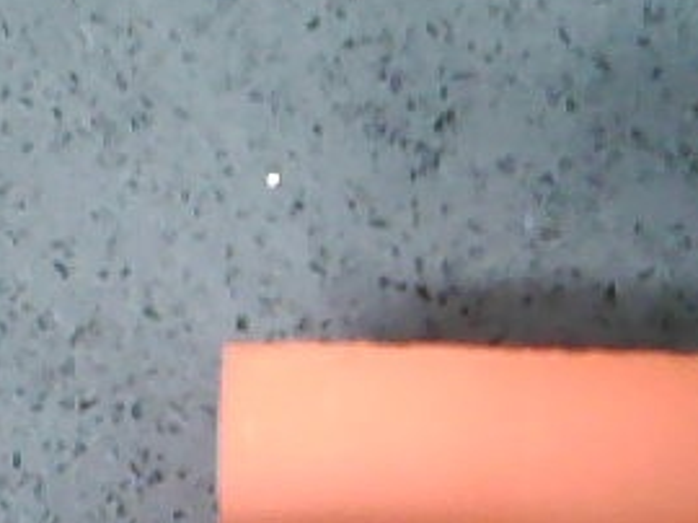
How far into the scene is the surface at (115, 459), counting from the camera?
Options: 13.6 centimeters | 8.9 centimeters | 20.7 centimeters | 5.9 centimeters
20.7 centimeters
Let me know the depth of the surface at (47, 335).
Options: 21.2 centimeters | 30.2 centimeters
21.2 centimeters
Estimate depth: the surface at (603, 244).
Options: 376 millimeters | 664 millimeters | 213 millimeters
213 millimeters
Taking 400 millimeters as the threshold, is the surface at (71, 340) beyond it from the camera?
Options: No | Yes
No
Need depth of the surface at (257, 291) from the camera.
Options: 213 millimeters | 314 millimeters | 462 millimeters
213 millimeters
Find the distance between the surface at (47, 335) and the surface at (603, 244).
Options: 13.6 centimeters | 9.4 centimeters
9.4 centimeters
